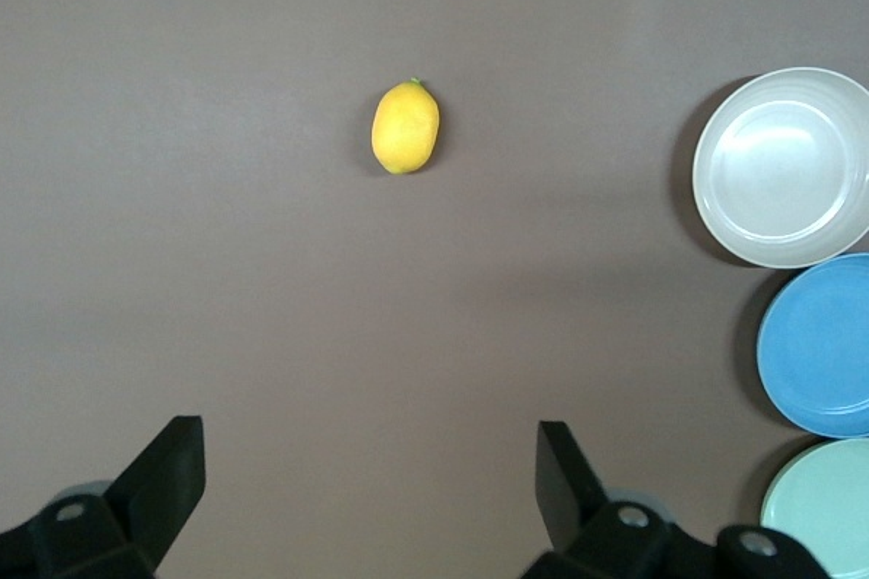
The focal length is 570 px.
Input: How much does the wrist need to advance for the fingertips to be even with the lemon? [cm] A rough figure will do. Number only.
Output: 37
Input: What is the up/down distance the TCP must travel in the tool frame to align with the lemon? [cm] A rough figure will do. Number only. Count up as positive.
Output: +12
